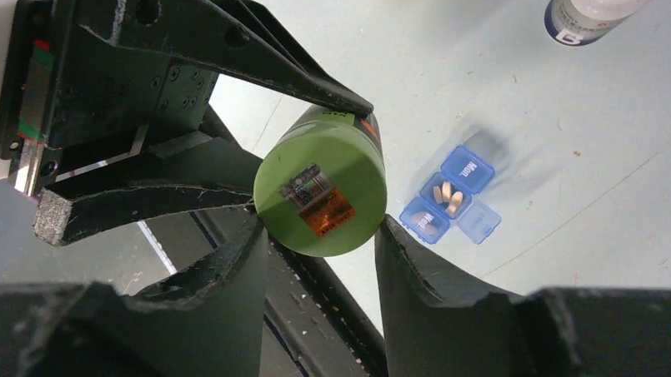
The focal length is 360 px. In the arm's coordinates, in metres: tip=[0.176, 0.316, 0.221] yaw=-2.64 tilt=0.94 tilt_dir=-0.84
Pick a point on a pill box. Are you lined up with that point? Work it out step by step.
Pill box: pixel (466, 171)
Where the gripper would land if lowered vertically: (324, 219)
Error right in the picture ~ 0.069 m
Error up in the picture ~ 0.027 m
Picture right, in the arm's axes = (cos(yaw), sin(yaw)) = (cos(-2.64), sin(-2.64)) = (-0.877, -0.481)
Picture up, in the arm's axes = (-sin(yaw), cos(yaw)) = (0.481, -0.877)
Move = error right * picture right + error up * picture up = 0.069 * (-0.877, -0.481) + 0.027 * (0.481, -0.877) = (-0.048, -0.057) m
Target = tip + move = (0.176, 0.316) + (-0.048, -0.057) = (0.128, 0.259) m
Distance to move = sqrt((-0.048)**2 + (-0.057)**2) = 0.075 m
Lined up (within 0.02 m)? 0.075 >= 0.02, so no
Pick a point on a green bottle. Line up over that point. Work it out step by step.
Green bottle: pixel (321, 181)
Where the gripper would land if lowered vertically: (324, 219)
Error right in the picture ~ 0.006 m
Error up in the picture ~ 0.015 m
Picture right, in the arm's axes = (cos(yaw), sin(yaw)) = (cos(-2.64), sin(-2.64)) = (-0.877, -0.481)
Picture up, in the arm's axes = (-sin(yaw), cos(yaw)) = (0.481, -0.877)
Move = error right * picture right + error up * picture up = 0.006 * (-0.877, -0.481) + 0.015 * (0.481, -0.877) = (0.002, -0.016) m
Target = tip + move = (0.176, 0.316) + (0.002, -0.016) = (0.178, 0.300) m
Distance to move = sqrt(0.002**2 + (-0.016)**2) = 0.016 m
Lined up to begin with (within 0.02 m)? 0.016 < 0.02, so yes
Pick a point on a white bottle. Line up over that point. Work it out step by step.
White bottle: pixel (593, 2)
Where the gripper would land if lowered vertically: (324, 219)
Error right in the picture ~ 0.145 m
Error up in the picture ~ 0.135 m
Picture right, in the arm's axes = (cos(yaw), sin(yaw)) = (cos(-2.64), sin(-2.64)) = (-0.877, -0.481)
Picture up, in the arm's axes = (-sin(yaw), cos(yaw)) = (0.481, -0.877)
Move = error right * picture right + error up * picture up = 0.145 * (-0.877, -0.481) + 0.135 * (0.481, -0.877) = (-0.062, -0.188) m
Target = tip + move = (0.176, 0.316) + (-0.062, -0.188) = (0.114, 0.128) m
Distance to move = sqrt((-0.062)**2 + (-0.188)**2) = 0.198 m
Lined up to begin with (within 0.02 m)? 0.198 >= 0.02, so no
